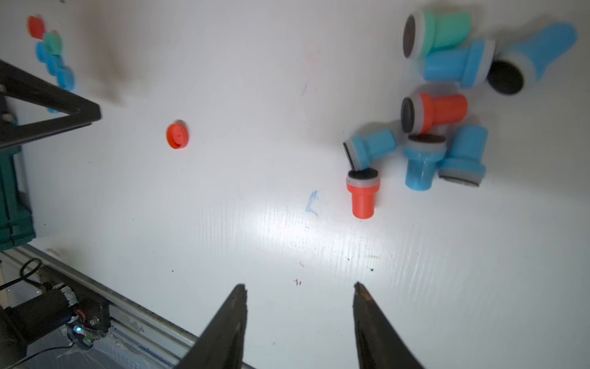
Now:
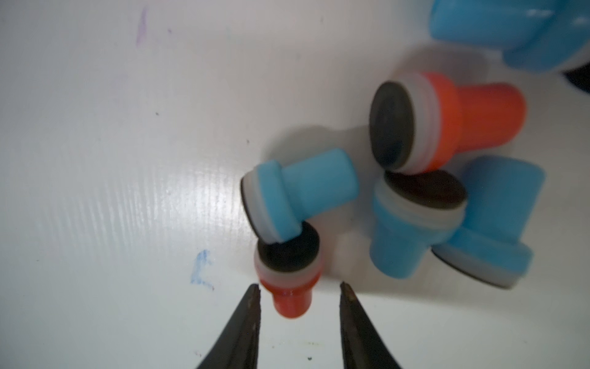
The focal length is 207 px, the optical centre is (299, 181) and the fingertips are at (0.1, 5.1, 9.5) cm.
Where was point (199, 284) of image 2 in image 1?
[309, 212]
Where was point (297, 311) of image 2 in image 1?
[365, 213]
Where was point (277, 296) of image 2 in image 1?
[356, 196]
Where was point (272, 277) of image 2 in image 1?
[354, 182]
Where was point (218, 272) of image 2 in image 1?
[321, 204]
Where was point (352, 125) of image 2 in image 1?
[392, 119]
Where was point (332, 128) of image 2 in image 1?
[383, 122]
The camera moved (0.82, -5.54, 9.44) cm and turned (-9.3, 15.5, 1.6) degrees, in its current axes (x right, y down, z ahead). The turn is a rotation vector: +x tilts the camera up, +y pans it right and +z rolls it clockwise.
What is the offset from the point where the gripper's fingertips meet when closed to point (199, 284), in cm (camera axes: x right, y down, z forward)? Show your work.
In image 1: (309, 212)
Lens distortion: small
Without the rotation = (309, 212) rotated by (9.3, -15.5, -1.6) degrees = (253, 179)
Disparity in y = 179 − 284 = -105 px
Pixels from centre = 179 − 181 = -2 px
Depth = (focal length × move down − pixels from centre × move ahead) ÷ disparity = (207 × (-5.54) − (-2) × 9.44) ÷ (-105) = (-1146.78 − (-18.88)) ÷ (-105) = -1127.9 ÷ (-105) = 10.7 cm
Right of the camera ≈ -5.3 cm
Down from the camera ≈ 5.1 cm
Offset = (right, down, depth) − fingertips = (-5.3, 5.1, 10.7) − (0.1, 5.1, 9.5) = (-5.4, 0.0, 1.2) cm
If I closed now, would that point be between the fingertips? no
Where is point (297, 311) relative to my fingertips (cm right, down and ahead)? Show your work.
In image 1: (365, 213)
Lens distortion: small
Without the rotation = (365, 213) rotated by (9.3, -15.5, -1.6) degrees = (307, 177)
Disparity in y = 177 − 311 = -134 px
Pixels from centre = 177 − 181 = -4 px
Depth = (focal length × move down − pixels from centre × move ahead) ÷ disparity = (207 × (-5.54) − (-4) × 9.44) ÷ (-134) = (-1146.78 − (-37.76)) ÷ (-134) = -1109.02 ÷ (-134) = 8.3 cm
Right of the camera ≈ -0.1 cm
Down from the camera ≈ 4.9 cm
Offset = (right, down, depth) − fingertips = (-0.1, 4.9, 8.3) − (0.1, 5.1, 9.5) = (-0.2, -0.2, -1.2) cm
If I closed now, would that point be between the fingertips? yes
